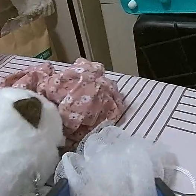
The 3D distance between pixel (148, 194) and the crumpled pink floral cloth near (75, 94) comes to 4 inches.
From the lens, pixel (53, 91) is about 8 inches away.
In camera coordinates, the white plush toy near (10, 139) has a depth of 6 inches.
Pixel (40, 155) is at a depth of 6 inches.
Seen from the camera, the crumpled pink floral cloth near (75, 94) lies at a depth of 8 inches.
